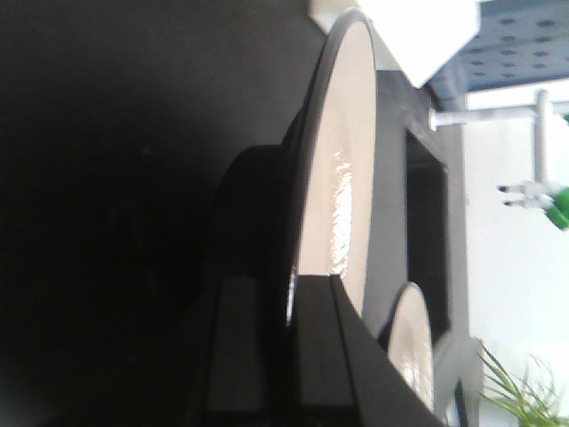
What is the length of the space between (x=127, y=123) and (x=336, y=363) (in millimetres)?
143

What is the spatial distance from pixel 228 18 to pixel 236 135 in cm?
6.7

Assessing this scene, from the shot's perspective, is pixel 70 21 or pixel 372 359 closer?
pixel 372 359

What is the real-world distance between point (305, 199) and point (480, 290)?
143.4 cm

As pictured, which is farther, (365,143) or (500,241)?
(500,241)

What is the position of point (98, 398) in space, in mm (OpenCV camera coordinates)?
(-26, 30, 66)

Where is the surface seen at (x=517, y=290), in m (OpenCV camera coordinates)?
(0.717, 0.281, 1.305)

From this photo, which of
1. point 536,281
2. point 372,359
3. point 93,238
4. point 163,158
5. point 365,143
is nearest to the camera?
point 372,359

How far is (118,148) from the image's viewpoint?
0.587ft

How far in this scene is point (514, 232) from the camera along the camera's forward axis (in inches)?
55.84

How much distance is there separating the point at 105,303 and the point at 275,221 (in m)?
0.093

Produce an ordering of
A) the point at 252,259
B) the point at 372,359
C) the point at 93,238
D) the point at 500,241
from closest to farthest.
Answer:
the point at 372,359 < the point at 252,259 < the point at 93,238 < the point at 500,241

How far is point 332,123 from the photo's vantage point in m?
0.213

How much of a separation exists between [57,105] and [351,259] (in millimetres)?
191

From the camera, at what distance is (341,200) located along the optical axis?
25.6 cm

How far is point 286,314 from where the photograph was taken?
90 mm

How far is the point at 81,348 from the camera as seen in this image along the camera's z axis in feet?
0.511

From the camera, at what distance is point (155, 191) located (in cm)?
19.1

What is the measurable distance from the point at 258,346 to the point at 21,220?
0.321ft

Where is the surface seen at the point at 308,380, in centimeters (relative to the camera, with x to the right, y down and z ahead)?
(0.6, 3.1, 7.3)

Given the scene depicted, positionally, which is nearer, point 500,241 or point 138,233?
point 138,233

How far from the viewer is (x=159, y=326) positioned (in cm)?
18.6

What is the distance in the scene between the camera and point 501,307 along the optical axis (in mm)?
1292
